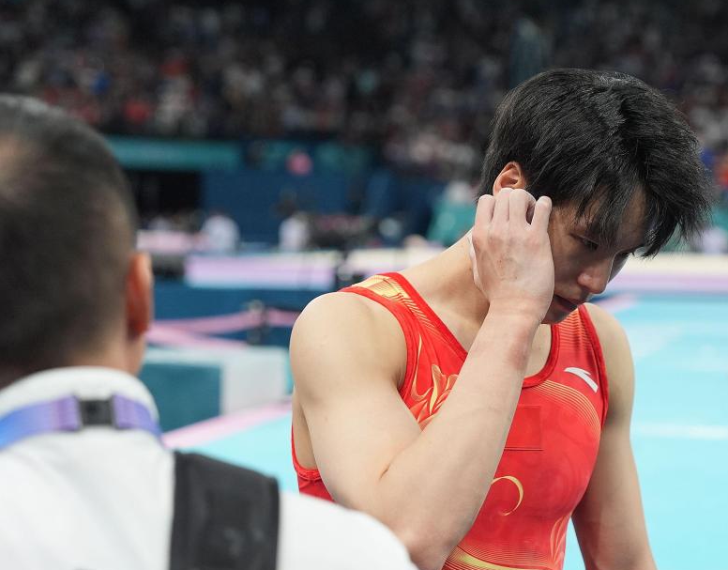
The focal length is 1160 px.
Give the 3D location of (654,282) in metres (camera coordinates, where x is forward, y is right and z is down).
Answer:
(14.83, 3.73, -0.04)

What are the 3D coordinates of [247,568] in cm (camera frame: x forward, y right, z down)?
(79, -8, 19)

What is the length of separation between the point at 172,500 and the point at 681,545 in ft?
13.0

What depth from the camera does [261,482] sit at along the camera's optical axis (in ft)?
2.76

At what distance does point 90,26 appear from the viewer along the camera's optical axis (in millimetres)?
25134

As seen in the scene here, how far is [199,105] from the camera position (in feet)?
76.7

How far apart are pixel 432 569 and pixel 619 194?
62 centimetres

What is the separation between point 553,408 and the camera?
178 centimetres

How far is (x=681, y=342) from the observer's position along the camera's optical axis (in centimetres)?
1059

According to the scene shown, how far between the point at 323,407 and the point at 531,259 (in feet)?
1.13

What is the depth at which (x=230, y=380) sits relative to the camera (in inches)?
262

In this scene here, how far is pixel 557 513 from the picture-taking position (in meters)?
1.77

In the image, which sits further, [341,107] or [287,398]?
[341,107]

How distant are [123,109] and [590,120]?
69.8 ft

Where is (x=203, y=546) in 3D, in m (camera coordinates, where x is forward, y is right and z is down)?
(0.79, -0.11, 0.18)

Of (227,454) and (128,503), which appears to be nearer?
(128,503)

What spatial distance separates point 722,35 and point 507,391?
2735cm

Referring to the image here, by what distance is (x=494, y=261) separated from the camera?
1580mm

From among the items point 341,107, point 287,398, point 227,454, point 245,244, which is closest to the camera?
point 227,454

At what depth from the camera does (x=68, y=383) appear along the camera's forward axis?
33.5 inches

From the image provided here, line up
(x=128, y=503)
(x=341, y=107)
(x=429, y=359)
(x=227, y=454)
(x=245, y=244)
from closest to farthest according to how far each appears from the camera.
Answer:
1. (x=128, y=503)
2. (x=429, y=359)
3. (x=227, y=454)
4. (x=245, y=244)
5. (x=341, y=107)

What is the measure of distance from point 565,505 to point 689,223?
0.47 meters

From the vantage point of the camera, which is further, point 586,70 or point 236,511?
point 586,70
